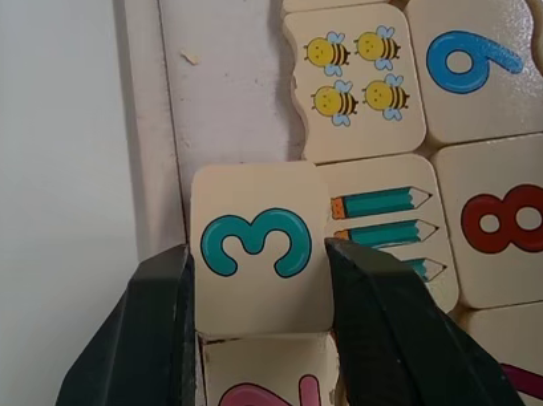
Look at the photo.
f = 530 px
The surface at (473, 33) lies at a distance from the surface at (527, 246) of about 0.05 meters.
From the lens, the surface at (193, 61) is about 0.12 meters away.
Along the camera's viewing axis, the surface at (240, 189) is 0.10 meters out.
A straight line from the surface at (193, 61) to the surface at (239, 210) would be 0.04 meters long.
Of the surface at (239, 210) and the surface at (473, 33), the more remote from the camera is the surface at (473, 33).
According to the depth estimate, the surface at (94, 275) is 0.12 meters from the camera.
